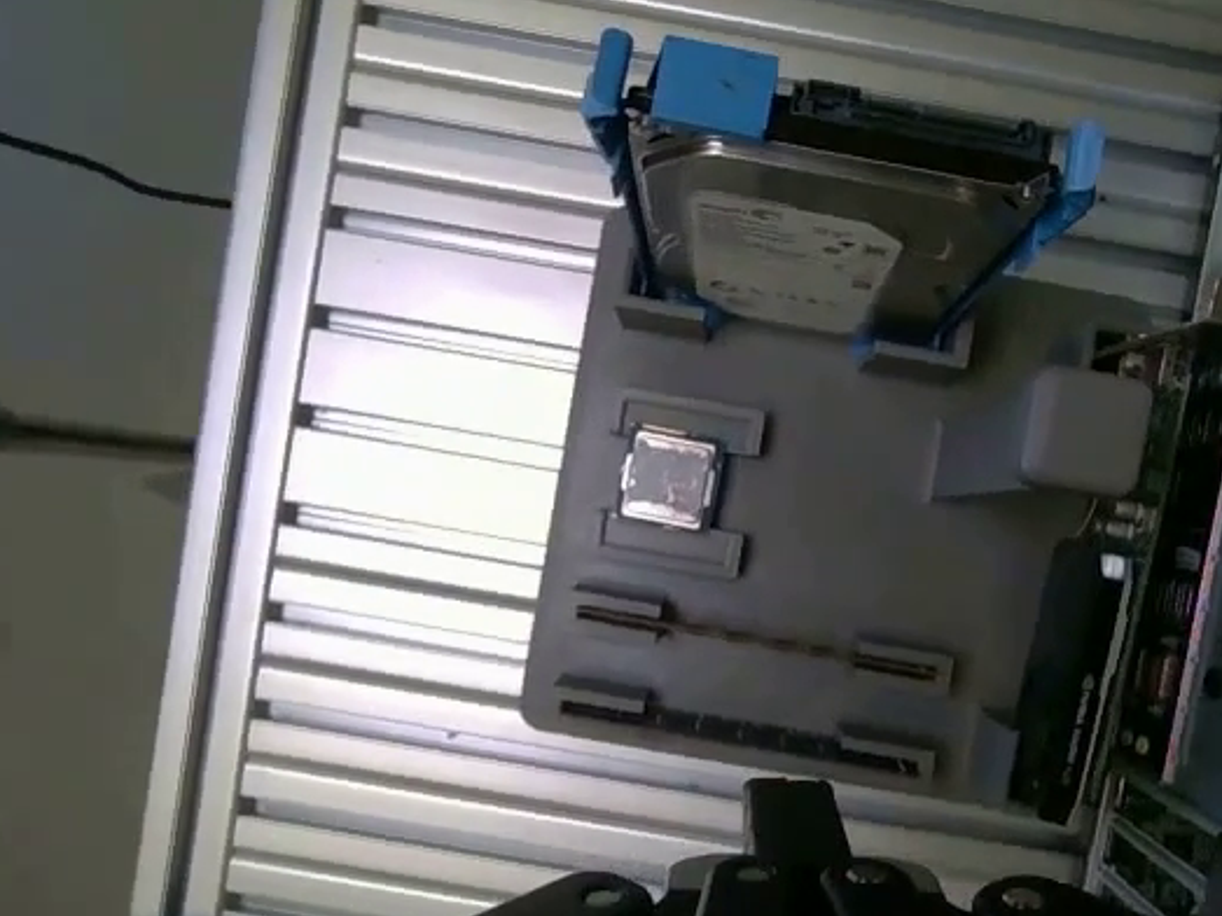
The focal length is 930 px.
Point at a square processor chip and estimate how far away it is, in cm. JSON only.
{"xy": [667, 487], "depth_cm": 34.7}
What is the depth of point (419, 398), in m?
0.364
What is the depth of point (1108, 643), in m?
0.289
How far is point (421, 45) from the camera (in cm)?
35.8
